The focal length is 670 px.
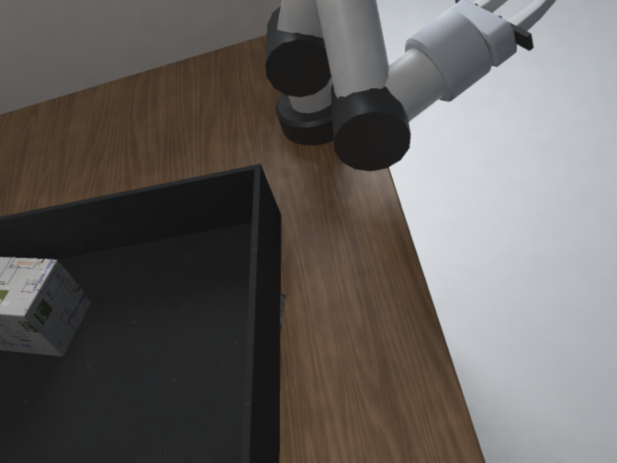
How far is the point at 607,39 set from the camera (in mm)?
1958

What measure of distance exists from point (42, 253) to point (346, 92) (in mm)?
379

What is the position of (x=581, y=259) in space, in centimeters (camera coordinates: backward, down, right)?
(-149.0, 6.2, 60.4)

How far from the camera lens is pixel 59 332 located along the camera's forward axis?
0.644 m

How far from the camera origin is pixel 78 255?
0.741 meters

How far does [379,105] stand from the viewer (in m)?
0.594

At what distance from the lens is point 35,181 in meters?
0.859

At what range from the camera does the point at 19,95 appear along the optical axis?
3.197 ft

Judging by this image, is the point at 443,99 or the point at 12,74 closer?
the point at 443,99

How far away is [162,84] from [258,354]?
0.536 meters

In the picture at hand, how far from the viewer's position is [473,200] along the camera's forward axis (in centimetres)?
168.0

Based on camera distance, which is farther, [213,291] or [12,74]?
[12,74]

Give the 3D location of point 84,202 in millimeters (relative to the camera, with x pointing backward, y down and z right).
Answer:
(-683, -29, -228)

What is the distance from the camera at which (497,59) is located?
625 mm

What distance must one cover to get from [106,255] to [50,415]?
18.6 cm

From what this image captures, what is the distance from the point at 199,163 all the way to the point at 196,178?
0.140 m

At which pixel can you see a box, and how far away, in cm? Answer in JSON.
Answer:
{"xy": [9, 304], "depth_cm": 61.4}
